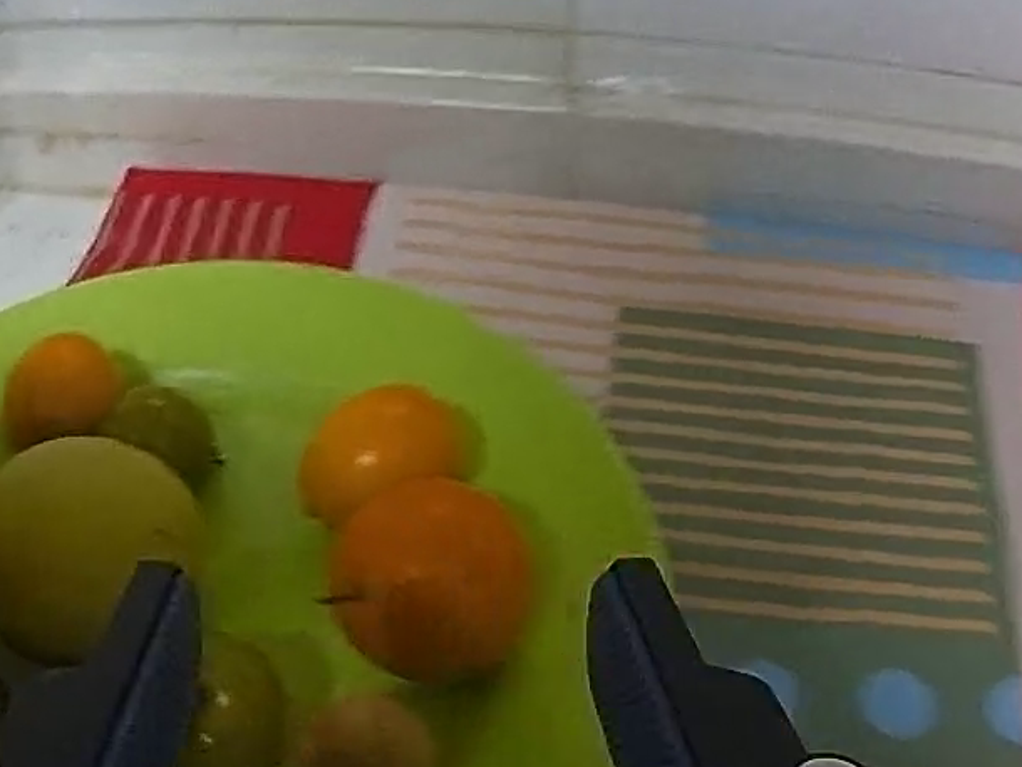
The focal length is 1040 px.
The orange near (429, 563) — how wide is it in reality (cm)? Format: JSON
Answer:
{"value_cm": 3.9}
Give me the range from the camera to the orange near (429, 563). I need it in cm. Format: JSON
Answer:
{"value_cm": 18.7}
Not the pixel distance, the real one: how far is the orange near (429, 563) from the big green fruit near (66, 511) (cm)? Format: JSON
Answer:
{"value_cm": 7.1}
